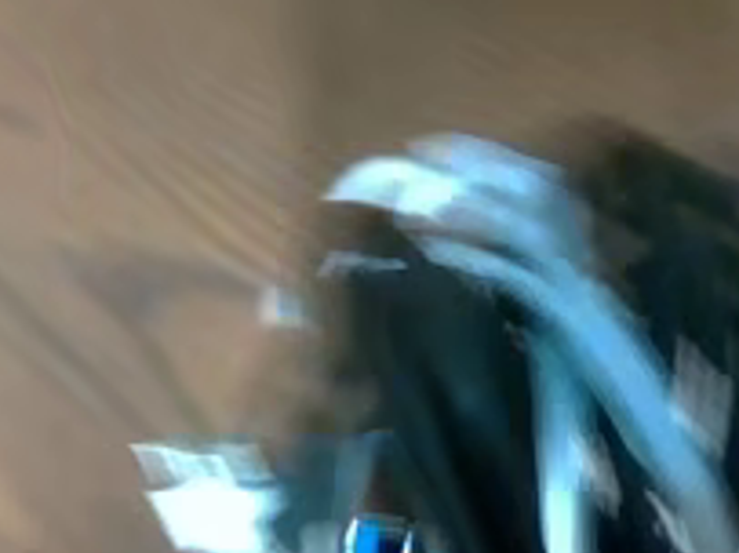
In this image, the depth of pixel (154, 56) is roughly 42.1 cm.
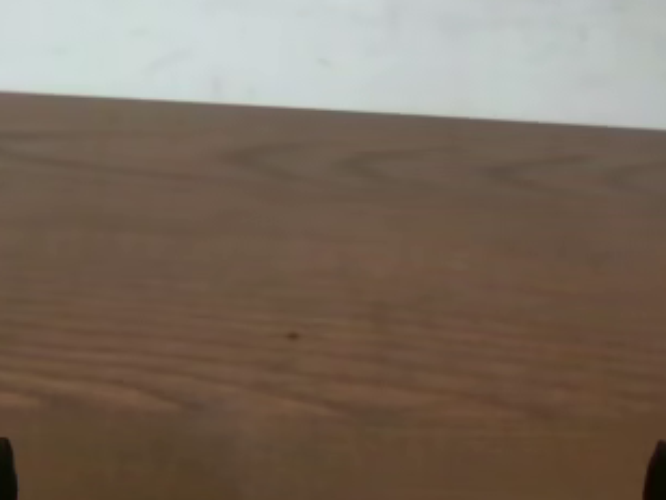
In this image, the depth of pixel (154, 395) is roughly 32.8 cm.
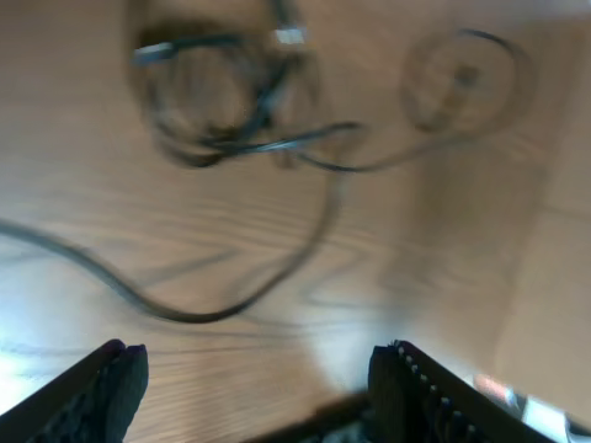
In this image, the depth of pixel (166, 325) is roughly 29.8 cm.
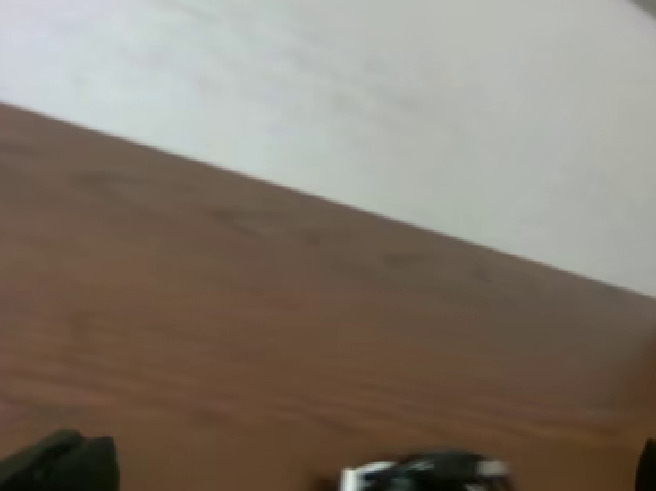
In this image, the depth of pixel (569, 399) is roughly 55.3 cm.
